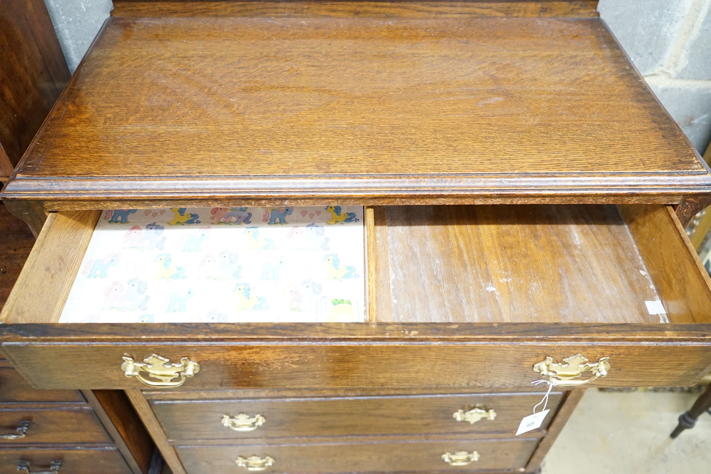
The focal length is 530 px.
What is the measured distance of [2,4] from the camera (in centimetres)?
85

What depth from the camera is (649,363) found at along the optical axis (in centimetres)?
72

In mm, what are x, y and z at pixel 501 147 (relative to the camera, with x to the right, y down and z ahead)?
(212, -130, 774)

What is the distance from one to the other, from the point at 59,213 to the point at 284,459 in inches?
25.4

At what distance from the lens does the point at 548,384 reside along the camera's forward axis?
2.75ft

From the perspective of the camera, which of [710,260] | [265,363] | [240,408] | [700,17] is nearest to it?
[265,363]

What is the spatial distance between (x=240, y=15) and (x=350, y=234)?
0.48m

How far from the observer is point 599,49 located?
979 millimetres

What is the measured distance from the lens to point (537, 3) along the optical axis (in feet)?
3.39

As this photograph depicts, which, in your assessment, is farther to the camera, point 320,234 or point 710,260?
point 710,260

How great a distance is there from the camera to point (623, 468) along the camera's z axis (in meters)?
1.37

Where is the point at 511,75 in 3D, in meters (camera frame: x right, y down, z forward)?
(0.27, -0.27, 0.91)

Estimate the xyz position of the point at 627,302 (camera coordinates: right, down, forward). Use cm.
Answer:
(45, 11, 89)

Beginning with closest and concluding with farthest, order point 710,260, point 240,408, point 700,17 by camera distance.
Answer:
1. point 240,408
2. point 700,17
3. point 710,260

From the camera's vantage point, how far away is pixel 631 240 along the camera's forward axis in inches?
38.2

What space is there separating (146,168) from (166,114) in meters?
0.12

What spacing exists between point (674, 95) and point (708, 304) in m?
0.69

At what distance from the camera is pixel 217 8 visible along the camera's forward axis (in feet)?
3.34

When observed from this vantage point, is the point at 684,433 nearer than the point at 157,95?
No

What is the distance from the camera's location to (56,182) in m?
0.73

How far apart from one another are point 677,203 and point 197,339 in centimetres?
71

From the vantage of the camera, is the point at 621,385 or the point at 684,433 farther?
the point at 684,433

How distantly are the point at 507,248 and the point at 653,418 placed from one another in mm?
890
